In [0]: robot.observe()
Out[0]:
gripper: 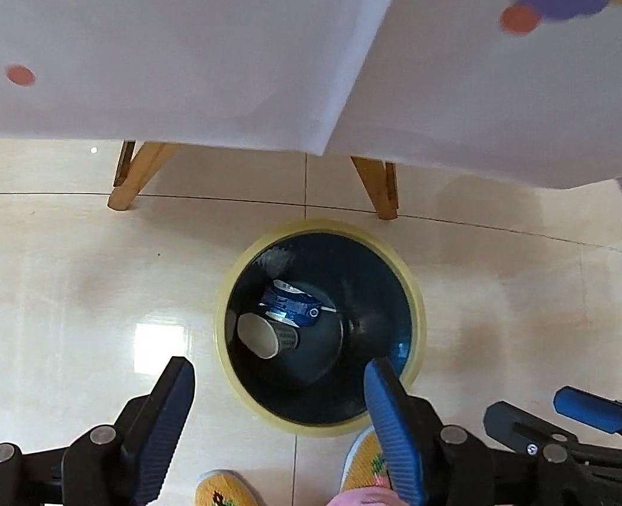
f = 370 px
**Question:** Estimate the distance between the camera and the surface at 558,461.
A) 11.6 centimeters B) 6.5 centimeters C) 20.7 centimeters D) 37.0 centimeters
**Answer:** B) 6.5 centimeters

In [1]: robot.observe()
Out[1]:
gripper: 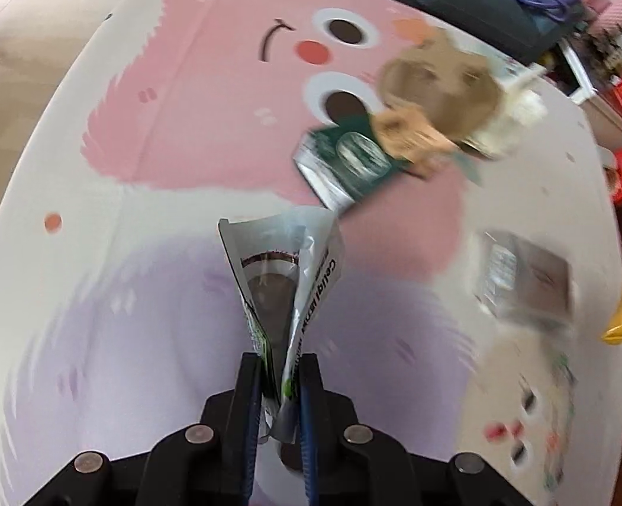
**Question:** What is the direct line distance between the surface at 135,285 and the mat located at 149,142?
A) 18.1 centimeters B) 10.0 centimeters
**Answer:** B) 10.0 centimeters

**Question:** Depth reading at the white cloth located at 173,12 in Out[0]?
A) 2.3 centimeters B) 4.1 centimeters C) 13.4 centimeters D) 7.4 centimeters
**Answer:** D) 7.4 centimeters

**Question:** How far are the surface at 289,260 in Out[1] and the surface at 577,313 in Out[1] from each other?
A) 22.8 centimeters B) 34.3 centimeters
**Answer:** B) 34.3 centimeters

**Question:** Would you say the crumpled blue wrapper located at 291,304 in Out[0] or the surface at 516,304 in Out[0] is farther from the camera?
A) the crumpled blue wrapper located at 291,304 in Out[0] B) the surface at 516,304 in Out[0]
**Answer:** B) the surface at 516,304 in Out[0]

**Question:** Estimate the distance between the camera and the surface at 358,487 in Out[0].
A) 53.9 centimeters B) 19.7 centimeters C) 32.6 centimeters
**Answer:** A) 53.9 centimeters

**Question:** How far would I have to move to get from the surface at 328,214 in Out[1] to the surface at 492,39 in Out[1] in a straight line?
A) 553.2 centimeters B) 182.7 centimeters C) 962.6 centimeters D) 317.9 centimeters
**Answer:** B) 182.7 centimeters

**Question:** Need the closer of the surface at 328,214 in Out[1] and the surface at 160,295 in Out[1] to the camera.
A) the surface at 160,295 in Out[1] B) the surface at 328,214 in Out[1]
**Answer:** B) the surface at 328,214 in Out[1]

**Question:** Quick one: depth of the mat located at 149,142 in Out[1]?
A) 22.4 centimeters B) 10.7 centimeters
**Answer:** A) 22.4 centimeters

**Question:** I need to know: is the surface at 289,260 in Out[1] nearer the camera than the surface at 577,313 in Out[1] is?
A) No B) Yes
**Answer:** B) Yes

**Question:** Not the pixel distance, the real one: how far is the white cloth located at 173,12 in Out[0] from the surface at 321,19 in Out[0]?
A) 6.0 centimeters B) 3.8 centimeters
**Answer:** B) 3.8 centimeters

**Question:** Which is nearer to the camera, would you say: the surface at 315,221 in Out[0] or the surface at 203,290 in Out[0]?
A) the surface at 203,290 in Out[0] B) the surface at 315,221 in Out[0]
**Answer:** B) the surface at 315,221 in Out[0]

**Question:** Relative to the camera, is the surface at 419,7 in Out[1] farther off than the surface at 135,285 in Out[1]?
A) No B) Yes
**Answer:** B) Yes

